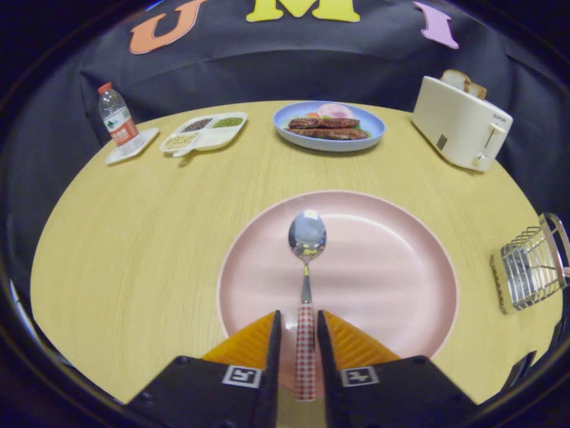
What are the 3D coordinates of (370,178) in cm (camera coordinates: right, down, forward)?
(11.7, -5.8, 26.6)

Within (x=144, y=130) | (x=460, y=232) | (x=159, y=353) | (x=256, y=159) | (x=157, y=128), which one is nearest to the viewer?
(x=159, y=353)

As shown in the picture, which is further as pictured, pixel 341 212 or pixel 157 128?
pixel 157 128

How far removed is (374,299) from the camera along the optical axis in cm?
14.9

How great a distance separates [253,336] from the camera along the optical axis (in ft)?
0.336

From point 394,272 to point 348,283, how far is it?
4.6 cm

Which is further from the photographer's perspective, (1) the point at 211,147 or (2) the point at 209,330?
(1) the point at 211,147

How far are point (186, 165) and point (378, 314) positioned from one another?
0.347 metres

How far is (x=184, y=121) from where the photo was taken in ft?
1.465

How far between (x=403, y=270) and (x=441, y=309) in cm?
5.9

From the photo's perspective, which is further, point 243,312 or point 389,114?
point 389,114

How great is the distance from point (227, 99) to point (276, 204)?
22.32 inches

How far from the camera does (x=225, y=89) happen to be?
1.687ft

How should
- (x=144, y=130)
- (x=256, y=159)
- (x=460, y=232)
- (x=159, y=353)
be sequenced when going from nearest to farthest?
(x=159, y=353) < (x=460, y=232) < (x=256, y=159) < (x=144, y=130)

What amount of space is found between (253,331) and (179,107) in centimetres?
74.8

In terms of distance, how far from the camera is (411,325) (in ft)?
0.410

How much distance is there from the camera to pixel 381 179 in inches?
10.37

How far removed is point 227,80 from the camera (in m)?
0.488

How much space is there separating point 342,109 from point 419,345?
464 mm

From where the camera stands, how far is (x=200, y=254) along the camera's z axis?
0.193 meters

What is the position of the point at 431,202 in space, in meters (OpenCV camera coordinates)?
(0.197, -0.022, 0.231)

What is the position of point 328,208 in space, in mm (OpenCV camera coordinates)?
(44, -7, 213)

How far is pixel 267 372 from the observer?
6.5 centimetres
